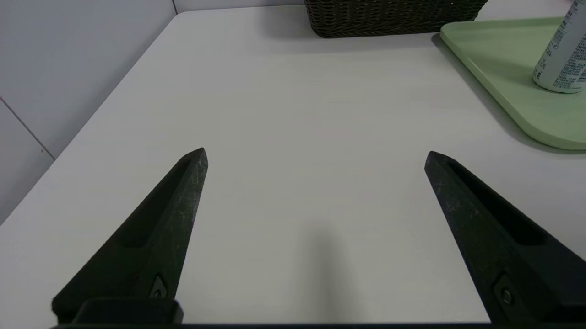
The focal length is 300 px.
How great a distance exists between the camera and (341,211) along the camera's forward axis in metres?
0.212

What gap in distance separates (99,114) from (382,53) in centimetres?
35.1

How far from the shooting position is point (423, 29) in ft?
1.400

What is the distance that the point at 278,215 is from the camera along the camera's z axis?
0.697 ft

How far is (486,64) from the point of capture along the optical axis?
0.349m

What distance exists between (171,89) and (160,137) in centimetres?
9.2

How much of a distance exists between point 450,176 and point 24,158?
13.21 inches

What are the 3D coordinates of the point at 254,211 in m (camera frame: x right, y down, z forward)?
(-0.028, 0.033, 0.216)

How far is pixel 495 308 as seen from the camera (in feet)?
0.267

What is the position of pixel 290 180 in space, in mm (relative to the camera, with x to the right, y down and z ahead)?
(-1, 11, 236)

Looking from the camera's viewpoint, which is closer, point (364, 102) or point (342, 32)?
point (364, 102)

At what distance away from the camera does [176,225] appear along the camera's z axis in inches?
3.54

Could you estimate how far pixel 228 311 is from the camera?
167 mm

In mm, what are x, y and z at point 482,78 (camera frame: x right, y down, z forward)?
(202, -94, 311)

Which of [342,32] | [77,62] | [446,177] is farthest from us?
[342,32]

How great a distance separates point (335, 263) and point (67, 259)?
0.584 feet

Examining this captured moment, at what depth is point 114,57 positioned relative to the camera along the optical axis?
0.383m

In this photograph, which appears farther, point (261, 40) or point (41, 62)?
point (261, 40)

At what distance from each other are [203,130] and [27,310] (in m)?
0.182

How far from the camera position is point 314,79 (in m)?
0.349

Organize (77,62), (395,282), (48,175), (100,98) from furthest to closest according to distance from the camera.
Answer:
1. (100,98)
2. (77,62)
3. (48,175)
4. (395,282)

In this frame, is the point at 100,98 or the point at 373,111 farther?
the point at 100,98

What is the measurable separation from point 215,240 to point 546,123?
305 mm
